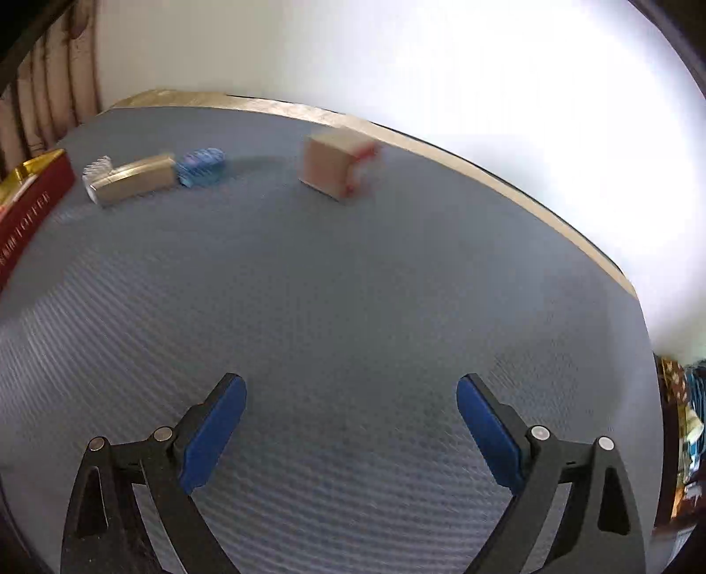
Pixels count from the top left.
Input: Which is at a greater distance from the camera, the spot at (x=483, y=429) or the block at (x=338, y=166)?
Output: block at (x=338, y=166)
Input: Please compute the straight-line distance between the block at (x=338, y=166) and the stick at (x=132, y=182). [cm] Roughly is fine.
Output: 20
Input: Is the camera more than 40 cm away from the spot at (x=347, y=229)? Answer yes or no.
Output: No.
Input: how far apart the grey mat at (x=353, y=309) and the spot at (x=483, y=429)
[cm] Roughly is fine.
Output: 10
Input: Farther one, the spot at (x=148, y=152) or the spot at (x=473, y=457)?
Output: spot at (x=148, y=152)
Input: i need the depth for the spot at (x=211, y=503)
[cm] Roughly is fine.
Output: 9
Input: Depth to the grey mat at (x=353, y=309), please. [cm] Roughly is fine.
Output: 16
